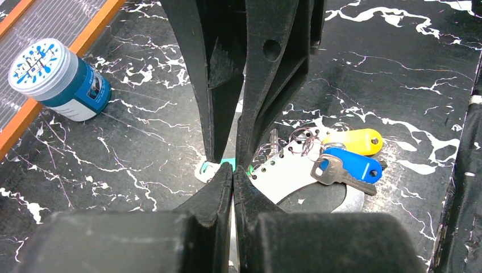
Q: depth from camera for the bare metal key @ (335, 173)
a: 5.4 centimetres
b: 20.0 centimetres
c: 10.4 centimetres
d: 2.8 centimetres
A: b
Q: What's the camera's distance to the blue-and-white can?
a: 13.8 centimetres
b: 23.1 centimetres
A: b
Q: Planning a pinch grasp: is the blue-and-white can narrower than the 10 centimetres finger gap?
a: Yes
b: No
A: a
